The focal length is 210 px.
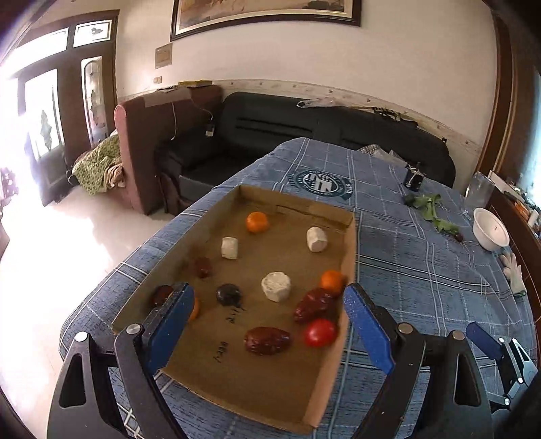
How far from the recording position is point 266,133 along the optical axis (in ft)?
4.605

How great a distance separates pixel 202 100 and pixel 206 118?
16.2cm

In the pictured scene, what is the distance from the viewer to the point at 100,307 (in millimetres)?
176

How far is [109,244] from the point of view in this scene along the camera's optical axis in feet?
3.942

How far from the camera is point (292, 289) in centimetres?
24.1

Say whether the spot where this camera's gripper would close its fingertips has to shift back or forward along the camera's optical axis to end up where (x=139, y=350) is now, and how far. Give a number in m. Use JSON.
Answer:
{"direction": "back", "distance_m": 0.074}

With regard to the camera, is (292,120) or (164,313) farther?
(292,120)

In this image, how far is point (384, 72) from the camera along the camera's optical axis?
3.341ft

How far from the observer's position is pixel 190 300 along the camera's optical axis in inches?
4.06

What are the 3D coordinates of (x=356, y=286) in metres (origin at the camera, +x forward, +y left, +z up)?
(0.104, -0.047, -0.032)

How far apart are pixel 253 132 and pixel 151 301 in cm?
146.6

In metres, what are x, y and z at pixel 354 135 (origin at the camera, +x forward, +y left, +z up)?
(1.191, -0.554, 0.606)

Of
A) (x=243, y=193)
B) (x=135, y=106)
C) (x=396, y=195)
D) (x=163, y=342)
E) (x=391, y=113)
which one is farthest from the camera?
(x=391, y=113)

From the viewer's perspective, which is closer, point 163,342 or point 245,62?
point 163,342

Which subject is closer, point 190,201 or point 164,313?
point 164,313

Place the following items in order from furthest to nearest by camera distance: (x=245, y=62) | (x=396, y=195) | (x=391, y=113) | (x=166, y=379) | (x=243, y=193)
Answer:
(x=245, y=62)
(x=391, y=113)
(x=396, y=195)
(x=243, y=193)
(x=166, y=379)

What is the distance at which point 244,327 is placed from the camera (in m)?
0.198

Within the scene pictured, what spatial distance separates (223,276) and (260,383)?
0.136 m

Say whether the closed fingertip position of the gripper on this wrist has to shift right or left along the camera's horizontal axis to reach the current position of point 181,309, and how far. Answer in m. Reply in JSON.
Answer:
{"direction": "left", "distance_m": 0.044}

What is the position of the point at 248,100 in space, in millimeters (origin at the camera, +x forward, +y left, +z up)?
(1398, 168, 989)

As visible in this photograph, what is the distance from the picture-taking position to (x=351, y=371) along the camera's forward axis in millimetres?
166

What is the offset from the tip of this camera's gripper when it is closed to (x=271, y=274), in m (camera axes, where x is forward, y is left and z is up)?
(0.100, -0.003, -0.018)

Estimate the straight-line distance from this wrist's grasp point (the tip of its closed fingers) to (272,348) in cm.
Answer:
8.6

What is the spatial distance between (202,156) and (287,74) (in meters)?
0.948

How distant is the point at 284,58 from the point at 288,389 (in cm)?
186.2

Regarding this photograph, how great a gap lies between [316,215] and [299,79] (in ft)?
4.971

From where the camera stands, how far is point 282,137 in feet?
4.477
